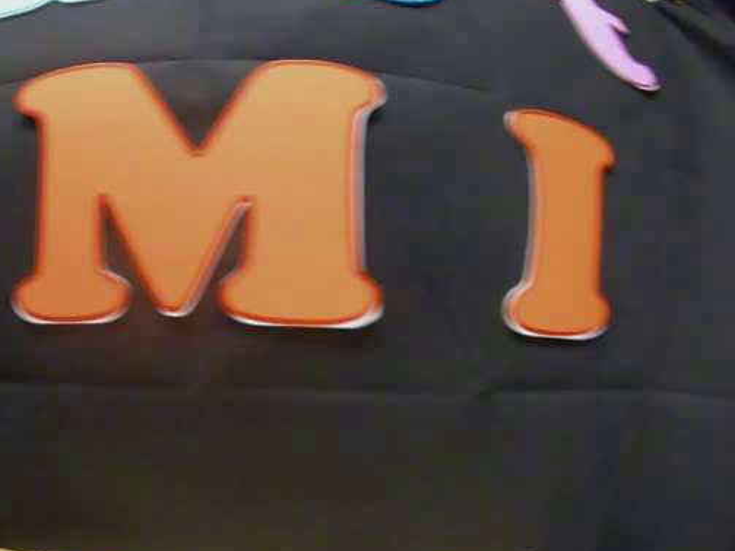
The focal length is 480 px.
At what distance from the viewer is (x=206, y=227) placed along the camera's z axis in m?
0.479

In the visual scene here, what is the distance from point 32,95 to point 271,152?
0.295 metres

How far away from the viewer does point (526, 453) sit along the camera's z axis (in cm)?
61.7

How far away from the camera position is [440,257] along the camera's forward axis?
0.559 metres

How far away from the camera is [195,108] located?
1.563 ft

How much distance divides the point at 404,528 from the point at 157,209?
56.6 centimetres

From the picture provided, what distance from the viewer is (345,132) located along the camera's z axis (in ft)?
1.704

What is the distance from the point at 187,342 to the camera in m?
0.481

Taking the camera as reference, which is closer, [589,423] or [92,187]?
[92,187]

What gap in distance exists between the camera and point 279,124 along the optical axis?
0.499 metres

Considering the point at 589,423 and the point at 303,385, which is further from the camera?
the point at 589,423

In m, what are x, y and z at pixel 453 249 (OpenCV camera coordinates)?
(0.105, -0.039, 0.564)

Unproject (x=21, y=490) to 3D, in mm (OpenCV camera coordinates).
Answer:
(-435, 305, 420)

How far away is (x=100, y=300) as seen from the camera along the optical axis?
0.452 meters

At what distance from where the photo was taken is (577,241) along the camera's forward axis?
0.620 metres

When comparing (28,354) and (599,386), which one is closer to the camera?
(28,354)

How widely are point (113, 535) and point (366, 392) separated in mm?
405

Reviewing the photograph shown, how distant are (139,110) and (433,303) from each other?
41.3 cm

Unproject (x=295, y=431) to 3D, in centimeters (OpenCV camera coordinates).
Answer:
(-7.9, 20.7, 51.9)

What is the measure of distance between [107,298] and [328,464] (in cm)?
34.7

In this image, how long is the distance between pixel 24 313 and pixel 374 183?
17.19 inches
